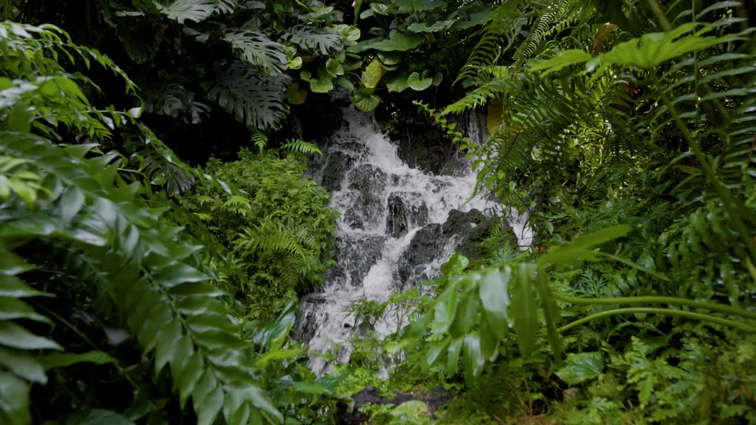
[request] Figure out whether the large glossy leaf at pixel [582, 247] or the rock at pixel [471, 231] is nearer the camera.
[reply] large glossy leaf
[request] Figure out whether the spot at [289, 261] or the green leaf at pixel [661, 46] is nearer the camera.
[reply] green leaf at pixel [661, 46]
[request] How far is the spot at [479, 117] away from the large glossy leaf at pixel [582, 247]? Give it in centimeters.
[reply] 348.2
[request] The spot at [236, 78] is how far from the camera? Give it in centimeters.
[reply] 335.6
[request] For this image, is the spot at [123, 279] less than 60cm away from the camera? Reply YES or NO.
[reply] NO
